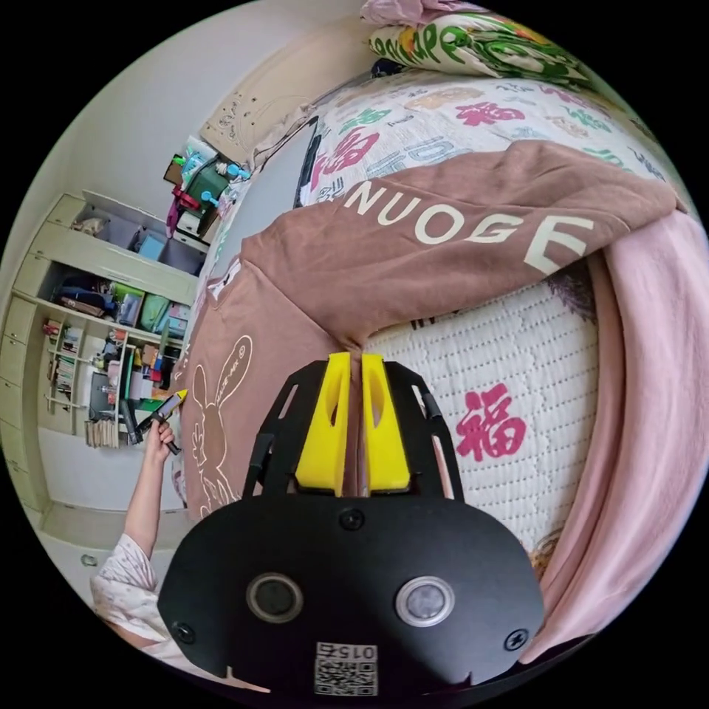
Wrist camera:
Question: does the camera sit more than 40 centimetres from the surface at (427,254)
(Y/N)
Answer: N

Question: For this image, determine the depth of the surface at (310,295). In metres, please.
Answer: Its depth is about 0.295 metres.

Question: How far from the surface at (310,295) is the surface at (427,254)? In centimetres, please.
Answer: ~17.4 centimetres

